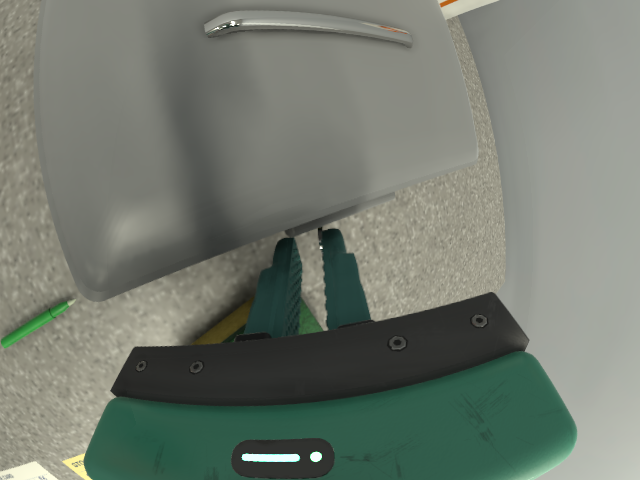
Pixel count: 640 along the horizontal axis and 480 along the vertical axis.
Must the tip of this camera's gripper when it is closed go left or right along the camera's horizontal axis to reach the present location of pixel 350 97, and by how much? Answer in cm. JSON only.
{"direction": "right", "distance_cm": 1.8}

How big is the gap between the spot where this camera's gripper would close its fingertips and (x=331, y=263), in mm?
40

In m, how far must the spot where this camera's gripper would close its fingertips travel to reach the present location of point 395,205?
0.120

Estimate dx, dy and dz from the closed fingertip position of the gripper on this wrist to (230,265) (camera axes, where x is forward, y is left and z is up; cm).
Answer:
(1.8, 5.4, -1.2)

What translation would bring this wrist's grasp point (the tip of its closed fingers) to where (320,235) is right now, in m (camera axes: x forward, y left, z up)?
(0.004, -0.005, 0.007)

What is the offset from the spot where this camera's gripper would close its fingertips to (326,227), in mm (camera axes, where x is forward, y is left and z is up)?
(14, -9, 12)

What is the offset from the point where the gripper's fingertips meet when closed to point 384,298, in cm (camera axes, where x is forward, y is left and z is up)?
(9.7, -6.6, -5.1)

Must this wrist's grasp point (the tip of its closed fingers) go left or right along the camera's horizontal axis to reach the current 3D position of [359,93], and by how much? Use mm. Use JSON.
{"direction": "right", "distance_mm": 22}

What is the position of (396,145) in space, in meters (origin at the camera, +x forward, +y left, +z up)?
(0.122, -0.037, 0.045)

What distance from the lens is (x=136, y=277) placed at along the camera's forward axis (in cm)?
7.5

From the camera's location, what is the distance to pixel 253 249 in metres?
0.178

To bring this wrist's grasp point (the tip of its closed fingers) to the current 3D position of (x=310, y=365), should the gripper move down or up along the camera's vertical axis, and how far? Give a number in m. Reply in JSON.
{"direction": "down", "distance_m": 0.023}

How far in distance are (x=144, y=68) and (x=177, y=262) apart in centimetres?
6.7

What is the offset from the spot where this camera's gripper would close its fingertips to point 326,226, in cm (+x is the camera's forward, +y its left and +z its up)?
(1.4, -0.9, 1.3)

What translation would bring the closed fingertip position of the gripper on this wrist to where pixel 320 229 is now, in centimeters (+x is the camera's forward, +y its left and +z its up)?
(0.5, -0.5, 1.1)

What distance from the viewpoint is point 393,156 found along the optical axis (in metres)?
0.121

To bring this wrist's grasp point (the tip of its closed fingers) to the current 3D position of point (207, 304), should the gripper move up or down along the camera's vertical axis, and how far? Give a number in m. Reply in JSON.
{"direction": "down", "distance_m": 0.038}

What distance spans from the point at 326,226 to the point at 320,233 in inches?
0.48

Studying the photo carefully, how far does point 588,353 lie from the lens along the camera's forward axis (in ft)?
1.069
